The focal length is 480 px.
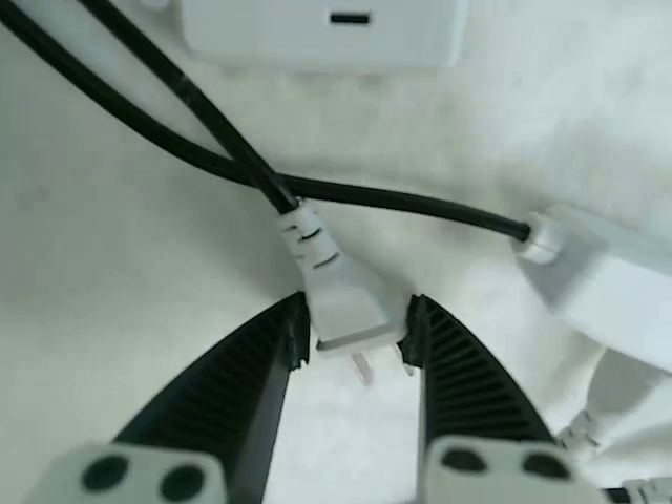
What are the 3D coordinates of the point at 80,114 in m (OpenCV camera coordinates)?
(-0.053, -0.028, 0.101)

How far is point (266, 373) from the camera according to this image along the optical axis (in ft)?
0.321

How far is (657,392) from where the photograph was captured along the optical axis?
10.4 centimetres

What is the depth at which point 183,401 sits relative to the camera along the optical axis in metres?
0.089

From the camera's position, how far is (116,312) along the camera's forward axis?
119 millimetres

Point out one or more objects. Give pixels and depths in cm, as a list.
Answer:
- white two-prong plug (347,306): 11.2 cm
- white slotted block (324,27): 8.9 cm

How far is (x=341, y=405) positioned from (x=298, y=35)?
3.73 inches

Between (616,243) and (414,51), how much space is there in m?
0.053

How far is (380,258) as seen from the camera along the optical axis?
0.117 m

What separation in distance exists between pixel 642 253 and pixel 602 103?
3.5 centimetres

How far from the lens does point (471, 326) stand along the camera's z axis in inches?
4.91

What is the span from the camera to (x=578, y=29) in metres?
0.099

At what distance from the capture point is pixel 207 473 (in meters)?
0.071

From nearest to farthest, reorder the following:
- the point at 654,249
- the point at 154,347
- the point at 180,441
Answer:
the point at 180,441, the point at 654,249, the point at 154,347

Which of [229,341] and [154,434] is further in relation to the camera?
[229,341]

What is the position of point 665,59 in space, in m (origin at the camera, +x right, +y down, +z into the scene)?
(0.072, -0.040, 0.102)

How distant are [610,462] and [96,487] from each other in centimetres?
14.4
